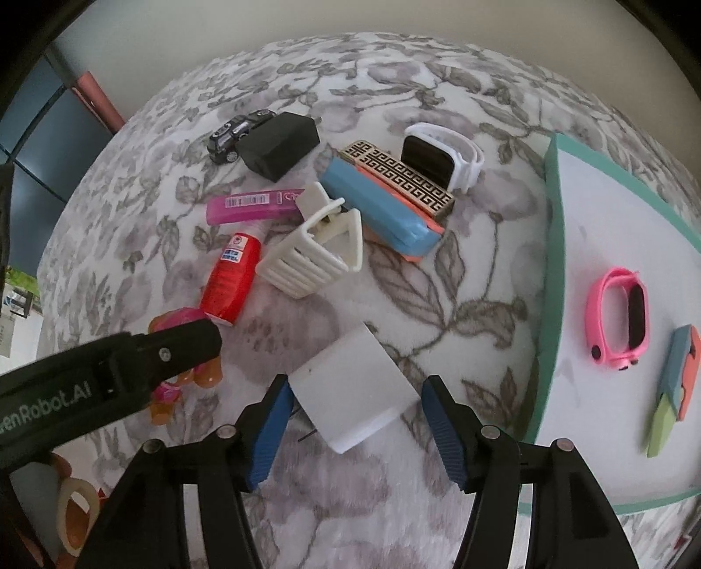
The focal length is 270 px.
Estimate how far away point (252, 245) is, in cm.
14.5
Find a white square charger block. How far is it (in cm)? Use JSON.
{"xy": [351, 388], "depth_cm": 10.4}
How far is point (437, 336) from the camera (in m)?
0.129
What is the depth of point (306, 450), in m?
0.122
